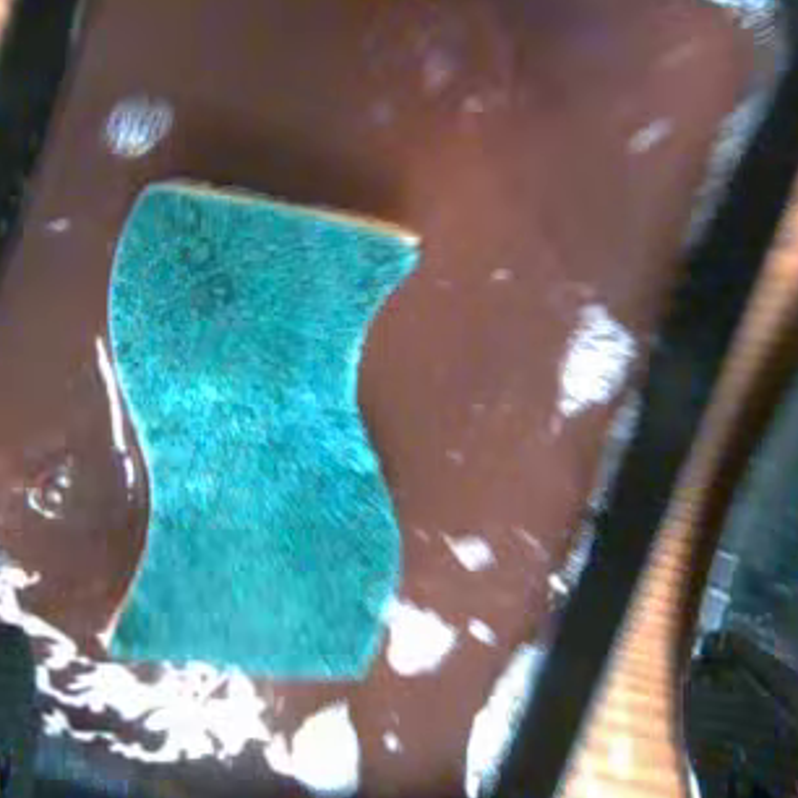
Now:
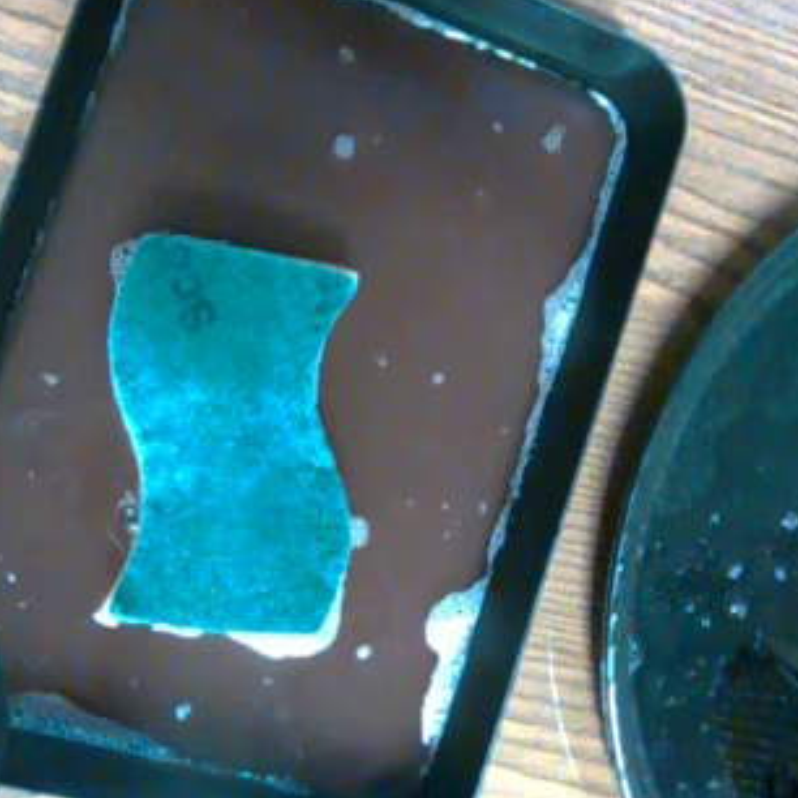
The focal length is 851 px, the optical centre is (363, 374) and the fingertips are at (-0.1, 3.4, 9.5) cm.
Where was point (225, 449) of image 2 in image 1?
[248, 457]
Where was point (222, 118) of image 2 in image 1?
[248, 32]
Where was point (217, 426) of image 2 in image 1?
[237, 429]
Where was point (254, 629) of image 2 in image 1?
[282, 667]
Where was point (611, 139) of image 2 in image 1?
[744, 69]
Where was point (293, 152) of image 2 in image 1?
[338, 78]
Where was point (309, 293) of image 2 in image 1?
[352, 266]
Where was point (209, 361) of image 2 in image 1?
[229, 349]
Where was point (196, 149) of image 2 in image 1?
[216, 72]
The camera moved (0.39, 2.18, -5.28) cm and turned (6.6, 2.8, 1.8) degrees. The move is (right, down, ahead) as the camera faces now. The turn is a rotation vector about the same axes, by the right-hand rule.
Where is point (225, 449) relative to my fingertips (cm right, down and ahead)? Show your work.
Match in image 1: (248, 457)
Lens distortion: small
With the camera's turn undone = (248, 457) rotated by (-6.6, -2.8, -1.8) degrees = (207, 563)
Parallax in y = 563 - 449 = 114 px
Pixels from centre = 563 - 374 = 189 px
Depth = (focal length * move down - pixels from centre * move ahead) / parallax = (851 * 2.18 - 189 * (-5.28)) / 114 = (1855.18 - (-997.92)) / 114 = 2853.1 / 114 = 25.0 cm
Right of the camera = (x - centre x) * depth / focal length = (225 - 363) * 25.0 / 851 = -4.1 cm
Down from the camera = (y - centre y) * depth / focal length = (449 - 374) * 25.0 / 851 = 2.2 cm
From the fingertips = (right, down, depth) - fingertips = (-4.1, 2.2, 25.0) - (-0.1, 3.4, 9.5) = (-4.0, -1.2, 15.5) cm
Between the fingers? no
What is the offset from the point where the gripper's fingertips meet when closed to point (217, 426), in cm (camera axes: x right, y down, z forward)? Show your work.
Match in image 1: (237, 429)
Lens distortion: small
With the camera's turn undone = (237, 429) rotated by (-6.6, -2.8, -1.8) degrees = (195, 534)
Parallax in y = 534 - 426 = 108 px
Pixels from centre = 534 - 374 = 160 px
Depth = (focal length * move down - pixels from centre * move ahead) / parallax = (851 * 2.18 - 160 * (-5.28)) / 108 = (1855.18 - (-844.8)) / 108 = 2699.98 / 108 = 25.0 cm
Right of the camera = (x - centre x) * depth / focal length = (217 - 363) * 25.0 / 851 = -4.3 cm
Down from the camera = (y - centre y) * depth / focal length = (426 - 374) * 25.0 / 851 = 1.5 cm
From the fingertips = (right, down, depth) - fingertips = (-4.3, 1.5, 25.0) - (-0.1, 3.4, 9.5) = (-4.2, -1.9, 15.5) cm
Between the fingers? no
